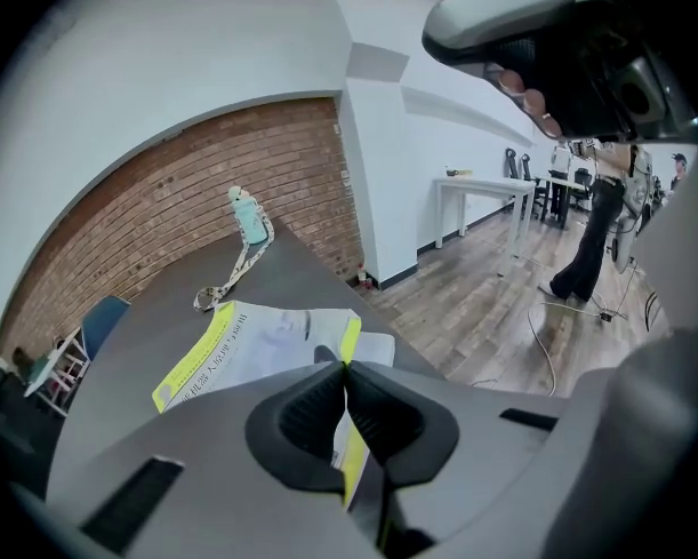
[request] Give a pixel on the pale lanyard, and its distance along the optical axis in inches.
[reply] <237, 272>, 18.2in
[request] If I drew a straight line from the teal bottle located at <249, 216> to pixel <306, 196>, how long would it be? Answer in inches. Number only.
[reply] 26.3
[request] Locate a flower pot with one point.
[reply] not in frame
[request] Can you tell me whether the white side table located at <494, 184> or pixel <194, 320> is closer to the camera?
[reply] pixel <194, 320>
